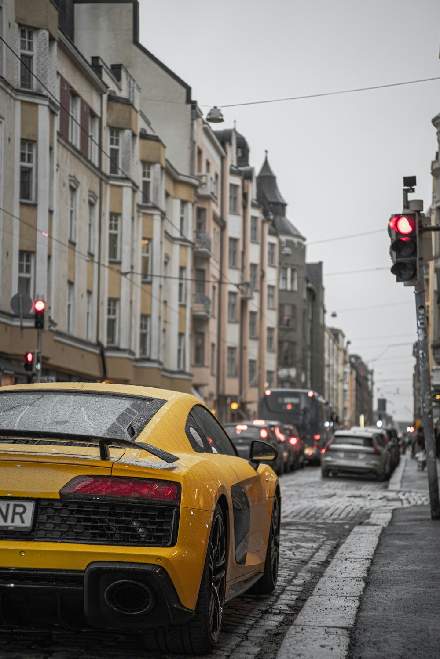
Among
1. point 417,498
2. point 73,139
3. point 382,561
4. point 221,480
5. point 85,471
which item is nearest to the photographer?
point 85,471

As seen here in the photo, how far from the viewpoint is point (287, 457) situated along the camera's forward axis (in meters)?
33.6

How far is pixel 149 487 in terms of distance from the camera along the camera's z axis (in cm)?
477

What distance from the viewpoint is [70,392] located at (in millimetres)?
5938

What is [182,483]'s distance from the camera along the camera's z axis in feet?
16.0

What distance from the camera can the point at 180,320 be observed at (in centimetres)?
4959

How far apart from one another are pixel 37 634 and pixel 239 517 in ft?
4.31

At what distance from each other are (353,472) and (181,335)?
21.0m

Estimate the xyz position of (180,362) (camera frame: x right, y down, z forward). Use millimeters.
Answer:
(-1932, 1590, 49688)

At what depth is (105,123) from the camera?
1515 inches

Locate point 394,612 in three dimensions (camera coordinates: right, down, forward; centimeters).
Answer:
(109, 176, 636)

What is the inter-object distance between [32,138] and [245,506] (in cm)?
2439

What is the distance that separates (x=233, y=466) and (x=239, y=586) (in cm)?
73

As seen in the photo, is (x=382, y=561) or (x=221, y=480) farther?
(x=382, y=561)

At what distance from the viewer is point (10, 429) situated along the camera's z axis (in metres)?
4.96

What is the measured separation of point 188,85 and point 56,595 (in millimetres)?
49048

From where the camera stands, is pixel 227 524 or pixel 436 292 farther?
pixel 436 292

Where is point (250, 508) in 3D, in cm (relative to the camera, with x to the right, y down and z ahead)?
(19, 113, 643)

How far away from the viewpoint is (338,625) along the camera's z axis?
5930 millimetres

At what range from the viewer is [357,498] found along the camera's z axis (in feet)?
68.5

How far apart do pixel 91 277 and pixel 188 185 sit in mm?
14385

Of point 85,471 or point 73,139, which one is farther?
point 73,139

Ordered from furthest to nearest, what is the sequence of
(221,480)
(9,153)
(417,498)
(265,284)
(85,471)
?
(265,284) > (9,153) > (417,498) > (221,480) > (85,471)
